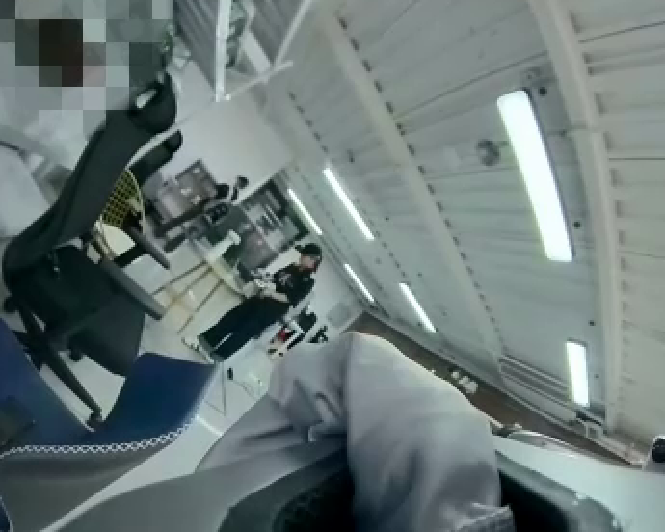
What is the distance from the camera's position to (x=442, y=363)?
15.283 feet

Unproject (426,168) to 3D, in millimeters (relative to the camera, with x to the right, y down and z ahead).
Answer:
(961, -1057, 2925)

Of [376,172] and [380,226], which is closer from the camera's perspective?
[376,172]

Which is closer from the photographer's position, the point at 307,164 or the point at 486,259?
the point at 486,259

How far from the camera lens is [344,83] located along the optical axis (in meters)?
3.10

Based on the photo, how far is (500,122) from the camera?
180.3 cm

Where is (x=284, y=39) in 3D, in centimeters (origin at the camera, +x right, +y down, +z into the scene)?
(-33.5, -128.0, 150.1)

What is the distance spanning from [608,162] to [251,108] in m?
5.13

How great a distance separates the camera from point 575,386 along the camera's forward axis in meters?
2.25

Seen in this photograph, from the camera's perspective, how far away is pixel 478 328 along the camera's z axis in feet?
12.55

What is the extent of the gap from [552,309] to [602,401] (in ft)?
5.08

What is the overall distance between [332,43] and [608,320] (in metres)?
3.57

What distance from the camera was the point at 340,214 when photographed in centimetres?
485.0

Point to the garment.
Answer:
[405,448]

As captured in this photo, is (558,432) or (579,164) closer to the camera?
(579,164)

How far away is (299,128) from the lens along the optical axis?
4503mm

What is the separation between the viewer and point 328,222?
4.97 metres

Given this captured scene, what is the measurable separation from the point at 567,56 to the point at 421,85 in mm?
1392
